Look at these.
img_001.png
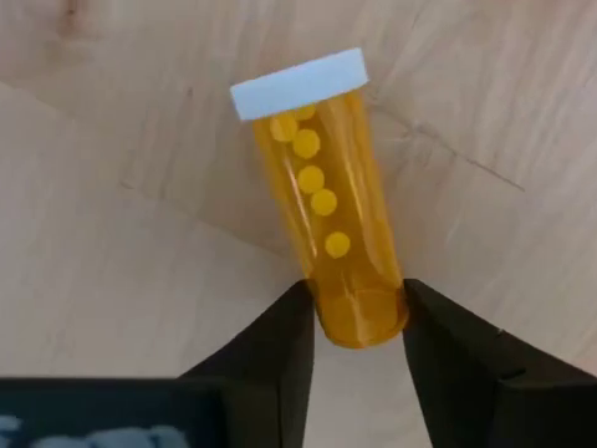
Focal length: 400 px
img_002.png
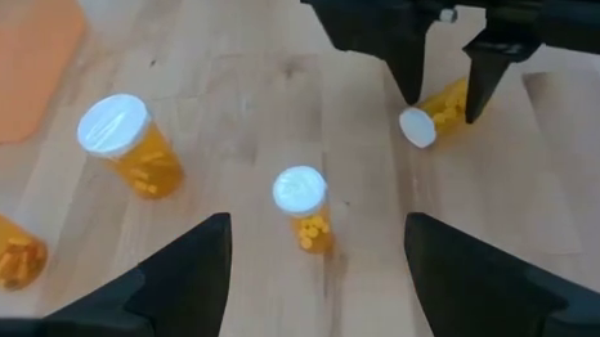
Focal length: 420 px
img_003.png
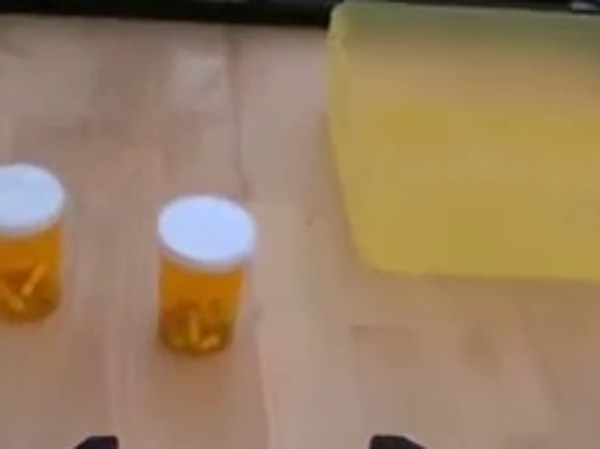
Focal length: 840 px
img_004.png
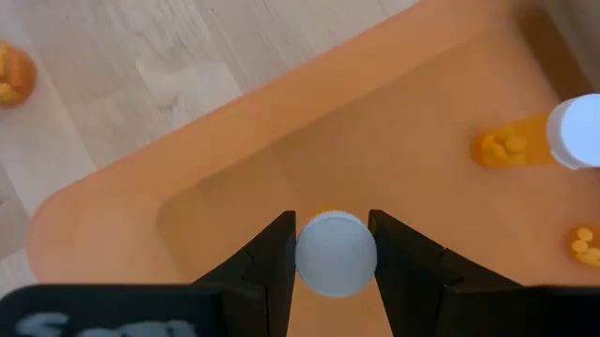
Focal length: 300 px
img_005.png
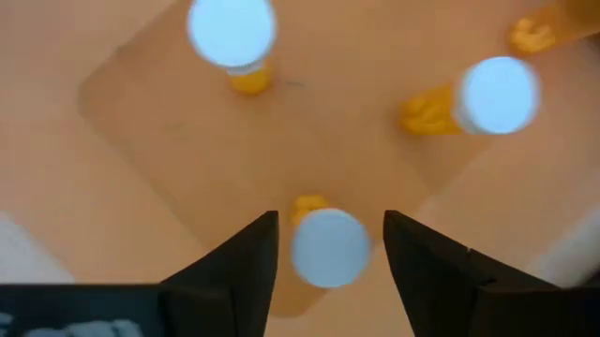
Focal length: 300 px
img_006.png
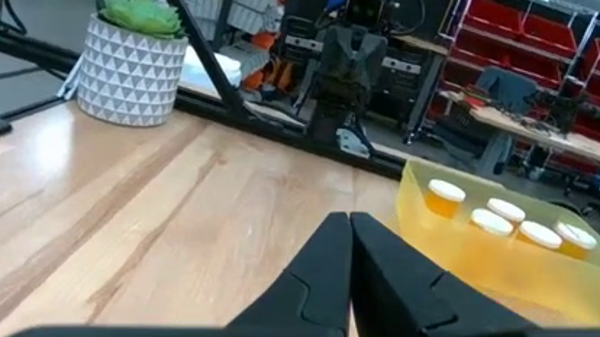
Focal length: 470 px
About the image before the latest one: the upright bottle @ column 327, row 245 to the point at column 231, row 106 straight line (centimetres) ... 9.4
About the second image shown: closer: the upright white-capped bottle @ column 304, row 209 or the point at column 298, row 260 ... upright white-capped bottle @ column 304, row 209
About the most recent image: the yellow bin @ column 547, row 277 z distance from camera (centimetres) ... 50.3
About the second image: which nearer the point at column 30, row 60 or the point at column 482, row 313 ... point at column 482, row 313
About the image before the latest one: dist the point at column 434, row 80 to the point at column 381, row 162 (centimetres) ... 5.2
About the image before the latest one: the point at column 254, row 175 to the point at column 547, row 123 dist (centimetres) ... 16.3
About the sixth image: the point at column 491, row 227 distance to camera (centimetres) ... 51.1
